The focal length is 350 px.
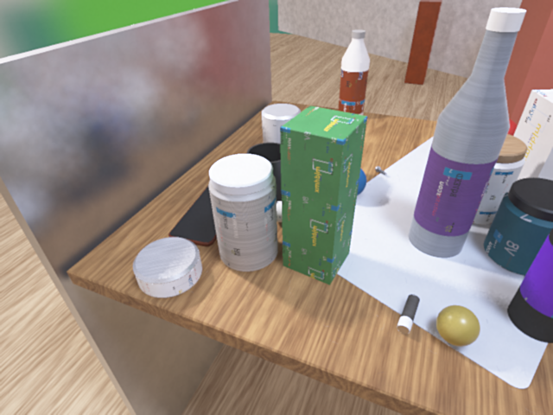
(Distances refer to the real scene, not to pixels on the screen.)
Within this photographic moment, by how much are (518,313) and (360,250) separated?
0.197 m

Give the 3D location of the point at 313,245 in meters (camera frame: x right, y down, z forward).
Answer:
(0.045, 0.048, 0.438)

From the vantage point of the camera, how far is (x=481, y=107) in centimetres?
38.1

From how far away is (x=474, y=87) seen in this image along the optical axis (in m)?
0.382

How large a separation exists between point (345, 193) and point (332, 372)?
191mm

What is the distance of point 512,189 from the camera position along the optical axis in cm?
44.5

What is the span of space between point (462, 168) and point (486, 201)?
14.5cm

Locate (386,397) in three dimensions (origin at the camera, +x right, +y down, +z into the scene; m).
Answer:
(0.110, 0.190, 0.354)

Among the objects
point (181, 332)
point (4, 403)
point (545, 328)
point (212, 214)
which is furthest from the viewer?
point (4, 403)

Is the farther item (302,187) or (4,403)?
(4,403)

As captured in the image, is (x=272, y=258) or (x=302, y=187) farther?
(x=272, y=258)

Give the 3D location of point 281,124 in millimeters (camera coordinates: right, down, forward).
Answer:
(9, -152, 645)

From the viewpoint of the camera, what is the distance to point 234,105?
0.843 m

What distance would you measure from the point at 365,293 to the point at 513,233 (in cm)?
19.9

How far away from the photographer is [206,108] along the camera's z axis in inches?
29.18

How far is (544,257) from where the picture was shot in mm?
357

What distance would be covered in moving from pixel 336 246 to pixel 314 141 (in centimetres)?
14.2

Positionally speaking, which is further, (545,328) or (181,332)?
(181,332)

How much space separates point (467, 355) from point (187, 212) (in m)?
0.434

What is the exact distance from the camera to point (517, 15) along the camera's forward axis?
13.31 inches

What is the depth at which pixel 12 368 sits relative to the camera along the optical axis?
3.461ft

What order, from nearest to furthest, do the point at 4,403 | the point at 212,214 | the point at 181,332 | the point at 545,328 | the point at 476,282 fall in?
the point at 545,328 → the point at 476,282 → the point at 212,214 → the point at 181,332 → the point at 4,403

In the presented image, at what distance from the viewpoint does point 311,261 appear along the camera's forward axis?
0.455 metres
